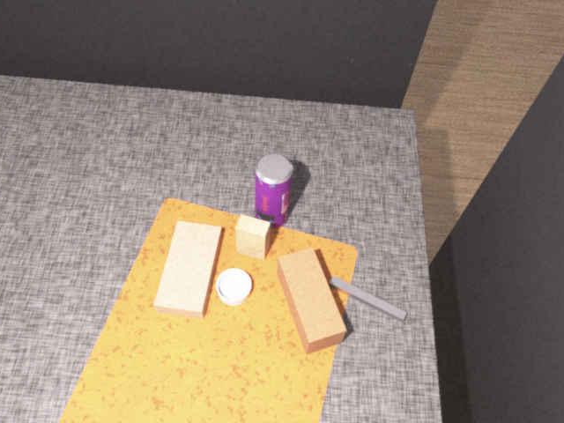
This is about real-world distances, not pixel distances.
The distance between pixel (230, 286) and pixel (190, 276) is 6.1cm.
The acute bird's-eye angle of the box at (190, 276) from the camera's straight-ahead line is 4°.
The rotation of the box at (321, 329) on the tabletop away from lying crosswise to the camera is 72°.
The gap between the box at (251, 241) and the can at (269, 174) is 2.9cm.
